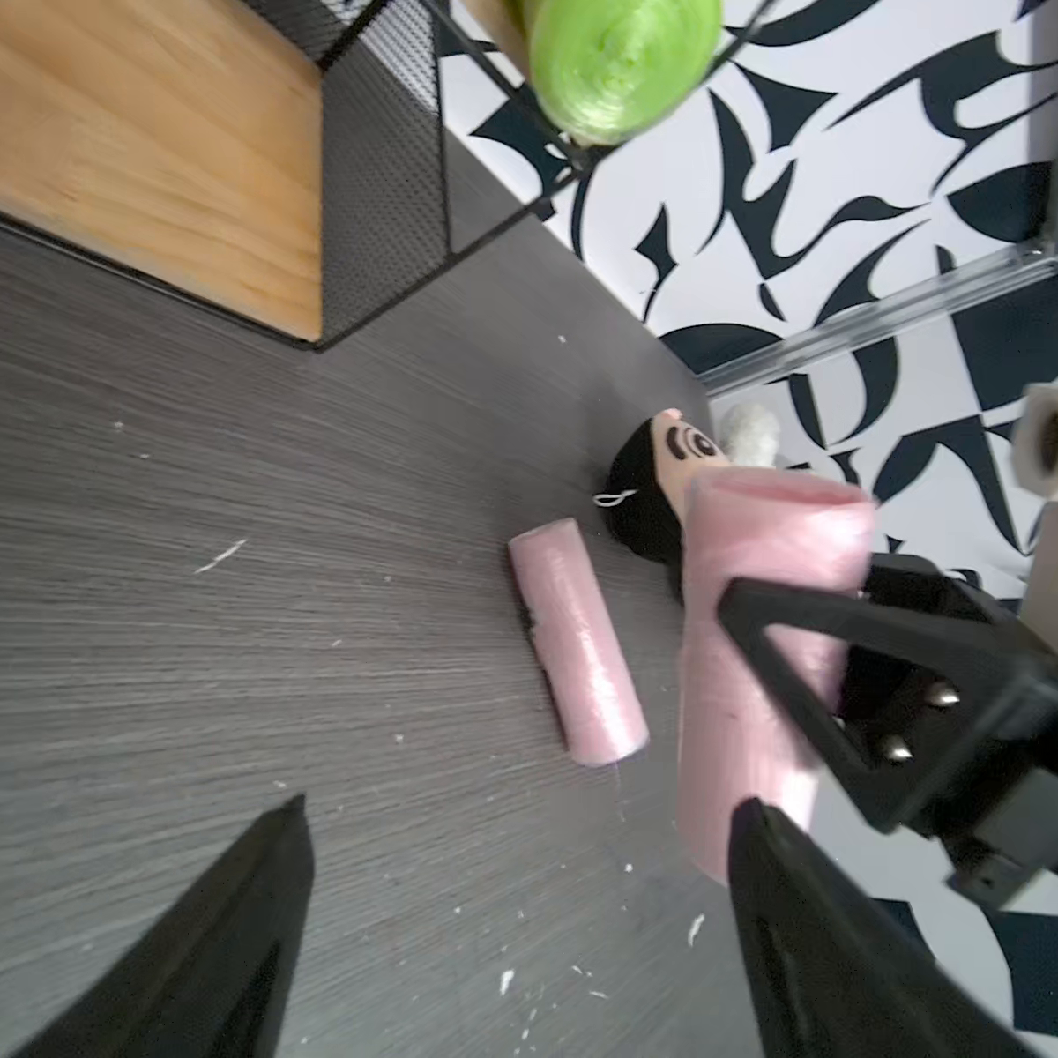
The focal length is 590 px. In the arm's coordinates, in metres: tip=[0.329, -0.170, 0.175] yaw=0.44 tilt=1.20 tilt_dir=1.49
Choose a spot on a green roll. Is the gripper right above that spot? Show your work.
Green roll: pixel (620, 56)
Going straight down, the gripper lands at: (106, 839)
Offset right in the picture ~ -0.002 m
Offset up in the picture ~ 0.161 m
Picture right, in the arm's axes = (cos(yaw), sin(yaw)) = (cos(0.44), sin(0.44)) = (0.905, 0.426)
Picture up, in the arm's axes = (-sin(yaw), cos(yaw)) = (-0.426, 0.905)
Move = offset right * picture right + offset up * picture up = -0.002 * (0.905, 0.426) + 0.161 * (-0.426, 0.905) = (-0.070, 0.145) m
New position = tip + move = (0.329, -0.170) + (-0.070, 0.145) = (0.259, -0.025) m
Distance to move = sqrt((-0.070)**2 + 0.145**2) = 0.161 m
Lined up (within 0.02 m)? 0.161 >= 0.02, so no
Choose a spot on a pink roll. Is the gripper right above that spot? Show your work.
Pink roll: pixel (578, 651)
Going straight down, the gripper lands at: (106, 839)
Offset right in the picture ~ 0.216 m
Offset up in the picture ~ 0.091 m
Picture right, in the arm's axes = (cos(yaw), sin(yaw)) = (cos(0.44), sin(0.44)) = (0.905, 0.426)
Picture up, in the arm's axes = (-sin(yaw), cos(yaw)) = (-0.426, 0.905)
Move = offset right * picture right + offset up * picture up = 0.216 * (0.905, 0.426) + 0.091 * (-0.426, 0.905) = (0.157, 0.174) m
New position = tip + move = (0.329, -0.170) + (0.157, 0.174) = (0.486, 0.004) m
Distance to move = sqrt(0.157**2 + 0.174**2) = 0.234 m
Lined up (within 0.02 m)? 0.234 >= 0.02, so no
